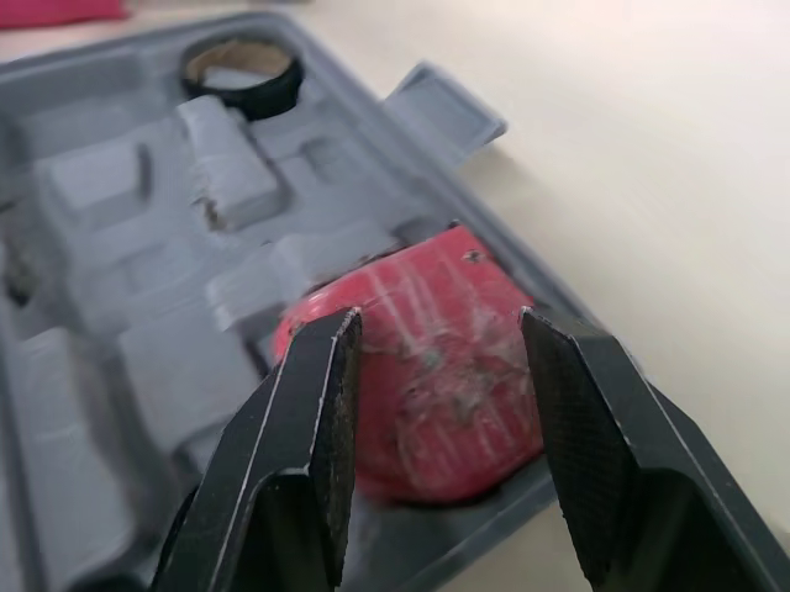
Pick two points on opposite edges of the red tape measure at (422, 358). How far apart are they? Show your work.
True size ≈ 5.4 cm
Opposite edges: (363, 266), (502, 480)
Size in pixels = √((502 - 363)² + (480 - 266)²) = 255 px
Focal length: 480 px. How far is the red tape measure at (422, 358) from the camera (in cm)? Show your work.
Depth = focal length × true size / size in pixels = 480 × 5.4 / 255 = 10.2 cm
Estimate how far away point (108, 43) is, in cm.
16.3
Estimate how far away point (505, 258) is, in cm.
13.6
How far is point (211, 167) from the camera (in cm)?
15.0
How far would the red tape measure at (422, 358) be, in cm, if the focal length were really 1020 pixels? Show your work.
Depth = focal length × true size / size in pixels = 1020 × 5.4 / 255 = 21.6 cm
